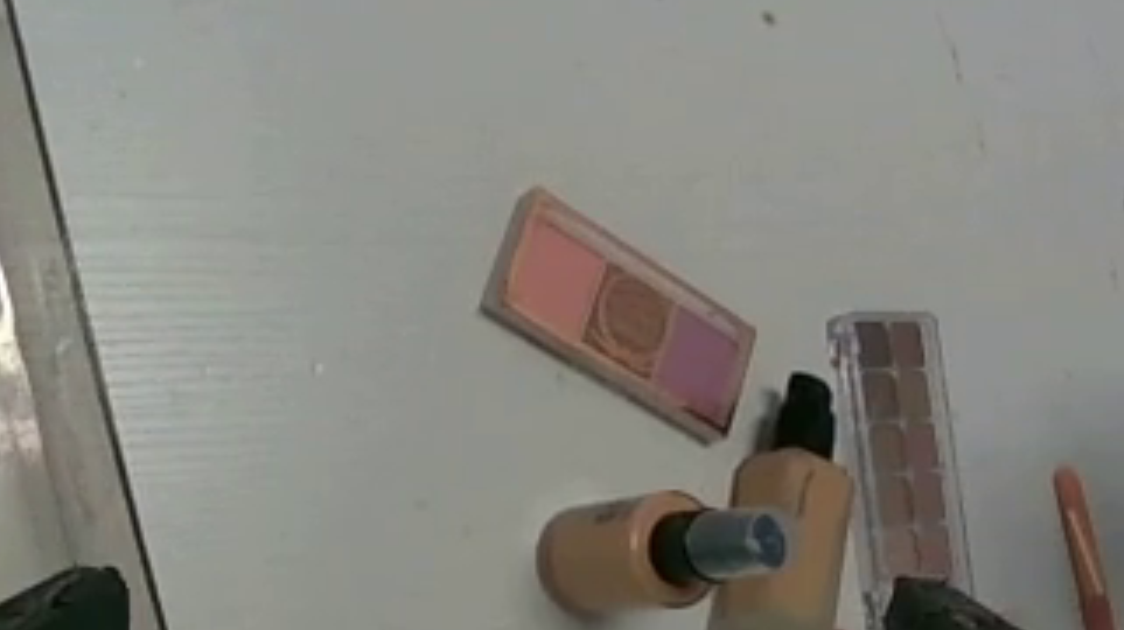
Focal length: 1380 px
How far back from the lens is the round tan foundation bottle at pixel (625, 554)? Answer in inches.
about 16.5 in

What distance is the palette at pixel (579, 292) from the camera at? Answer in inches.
about 18.7 in

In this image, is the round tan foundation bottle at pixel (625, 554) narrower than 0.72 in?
no

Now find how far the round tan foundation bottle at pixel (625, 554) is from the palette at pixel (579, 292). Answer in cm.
about 10.4 cm

